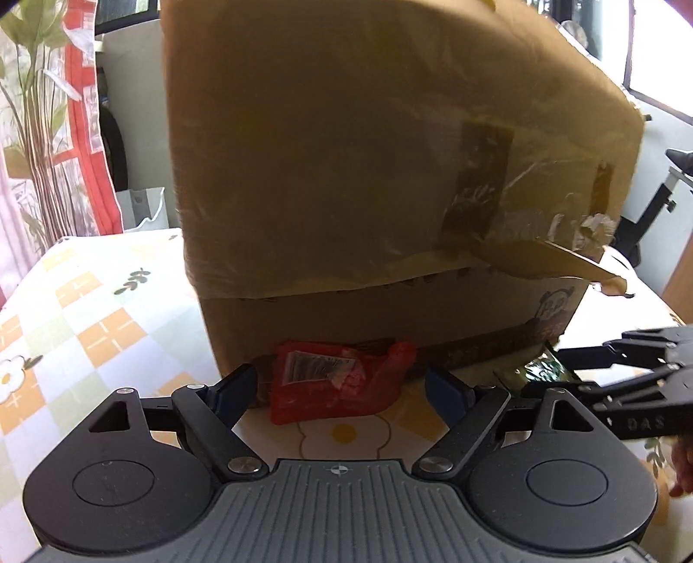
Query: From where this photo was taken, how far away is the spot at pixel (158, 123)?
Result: 100.2cm.
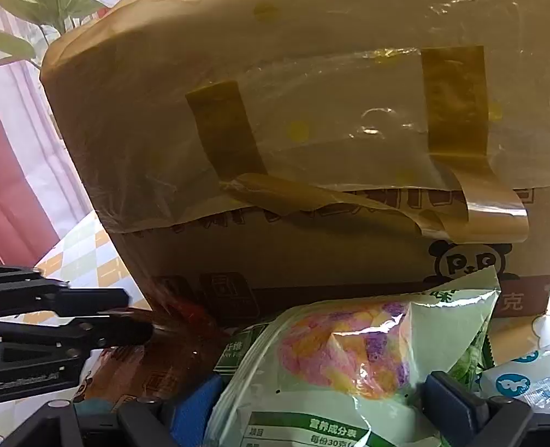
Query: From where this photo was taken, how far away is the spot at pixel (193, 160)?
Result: 21.9cm.
